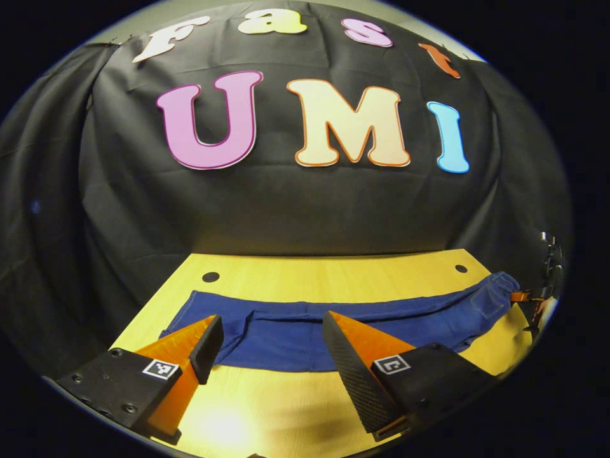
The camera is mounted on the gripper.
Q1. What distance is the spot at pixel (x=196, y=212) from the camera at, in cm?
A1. 55.1 cm

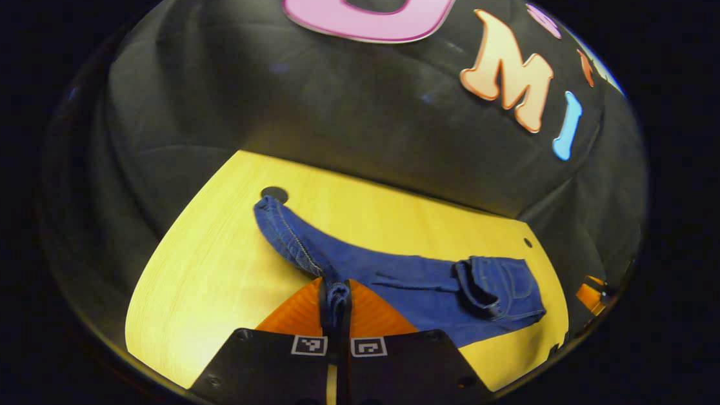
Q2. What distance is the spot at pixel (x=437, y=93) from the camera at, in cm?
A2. 32.8 cm

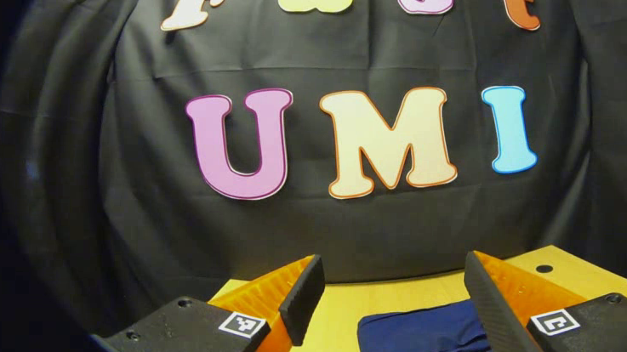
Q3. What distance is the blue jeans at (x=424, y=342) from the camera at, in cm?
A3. 43.3 cm

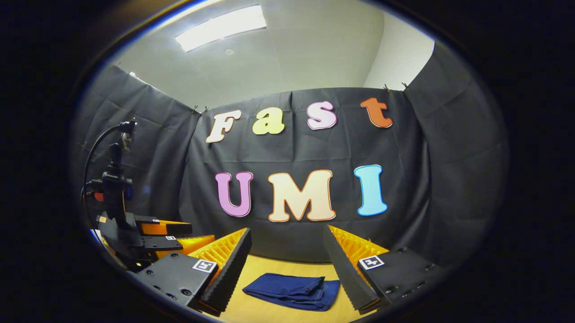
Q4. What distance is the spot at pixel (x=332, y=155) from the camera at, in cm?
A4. 80.3 cm

